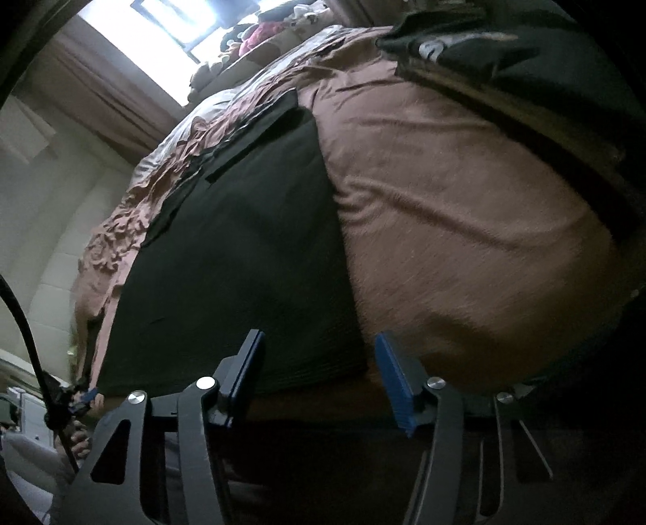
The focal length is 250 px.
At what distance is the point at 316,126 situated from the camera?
31.6cm

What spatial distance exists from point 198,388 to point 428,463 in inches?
2.95

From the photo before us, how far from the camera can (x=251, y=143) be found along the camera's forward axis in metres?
0.390

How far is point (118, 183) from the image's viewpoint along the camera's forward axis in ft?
4.172

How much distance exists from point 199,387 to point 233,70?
1.669m

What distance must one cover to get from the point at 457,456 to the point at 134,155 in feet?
6.708

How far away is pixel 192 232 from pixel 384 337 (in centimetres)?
35.0

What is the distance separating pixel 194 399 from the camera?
69 mm

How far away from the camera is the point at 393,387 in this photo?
8.8 centimetres

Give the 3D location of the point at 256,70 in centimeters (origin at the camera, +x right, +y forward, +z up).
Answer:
(-37.4, 112.4, 120.8)

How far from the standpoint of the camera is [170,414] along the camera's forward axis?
6.5 cm

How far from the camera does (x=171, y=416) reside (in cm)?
6.4

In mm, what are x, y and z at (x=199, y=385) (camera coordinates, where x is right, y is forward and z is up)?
(-42, 76, -39)

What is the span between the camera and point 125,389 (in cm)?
28.1

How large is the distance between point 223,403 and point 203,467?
0.029 meters

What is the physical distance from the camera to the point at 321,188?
9.39 inches

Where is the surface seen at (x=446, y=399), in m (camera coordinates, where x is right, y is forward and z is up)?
(0.041, 0.068, -0.041)

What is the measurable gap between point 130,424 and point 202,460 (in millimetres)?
33
